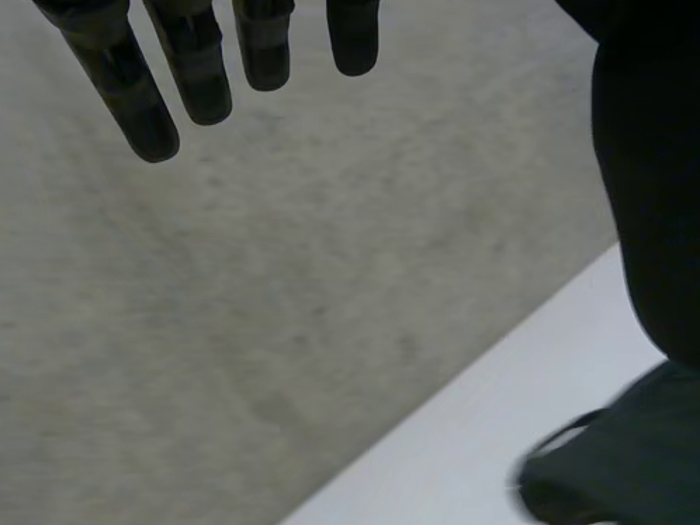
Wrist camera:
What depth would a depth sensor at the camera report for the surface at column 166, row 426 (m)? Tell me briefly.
The depth is 0.561 m.
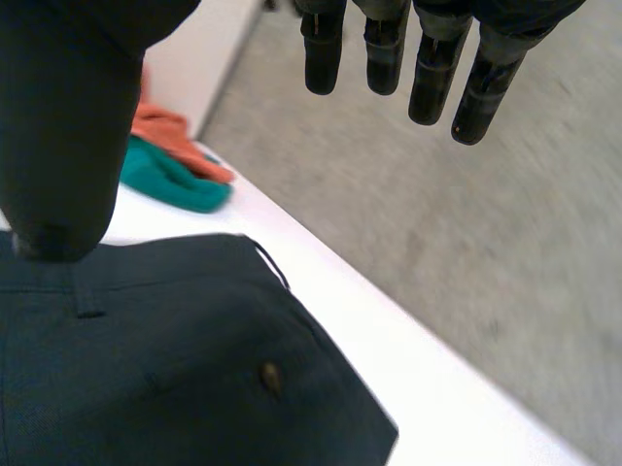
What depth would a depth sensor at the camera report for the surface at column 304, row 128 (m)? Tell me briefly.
The depth is 0.803 m.
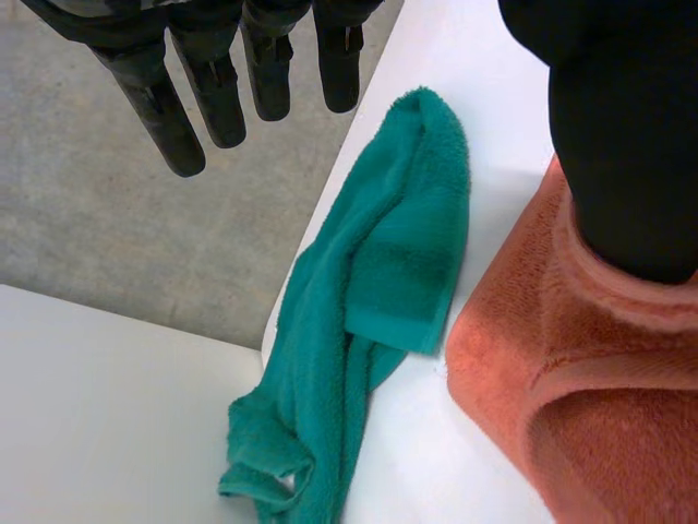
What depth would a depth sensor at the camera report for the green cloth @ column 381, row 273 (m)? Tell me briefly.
The depth is 0.286 m.
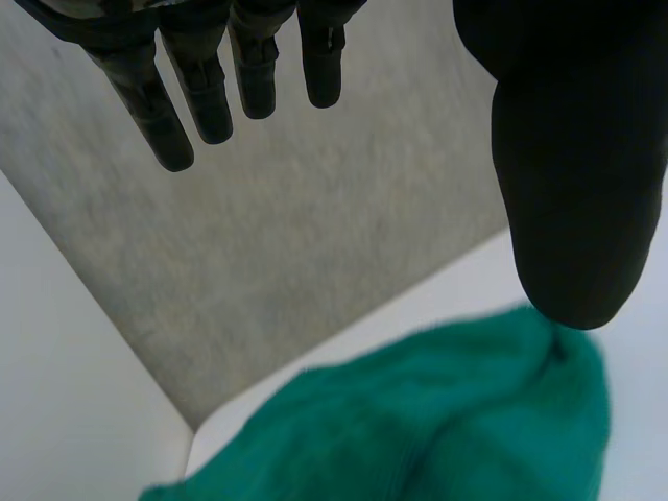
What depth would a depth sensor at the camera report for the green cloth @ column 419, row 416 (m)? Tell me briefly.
The depth is 0.244 m.
